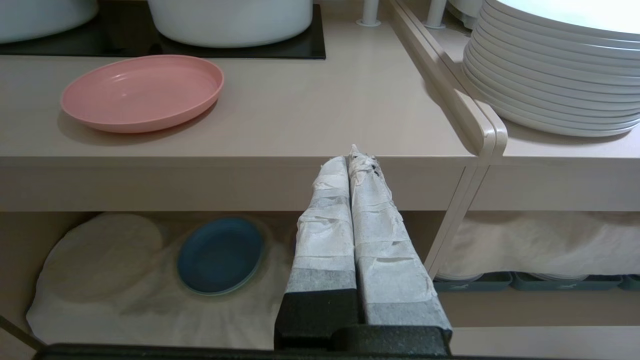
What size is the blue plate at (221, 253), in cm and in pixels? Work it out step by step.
Physical size ≈ 19.0 cm
Endpoints: (196, 292), (245, 219)
Size in the image = √((245 - 196)² + (292 - 219)²) = 88 px
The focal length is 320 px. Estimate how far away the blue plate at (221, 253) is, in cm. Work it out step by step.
Depth = focal length × physical size / size in the image = 320 × 19.0 / 88 = 69.1 cm
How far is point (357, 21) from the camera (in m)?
0.685
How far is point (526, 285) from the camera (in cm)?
76.4
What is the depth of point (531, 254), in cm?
66.7
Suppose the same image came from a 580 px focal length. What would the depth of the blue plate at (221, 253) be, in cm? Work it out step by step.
Depth = focal length × physical size / size in the image = 580 × 19.0 / 88 = 125.2 cm
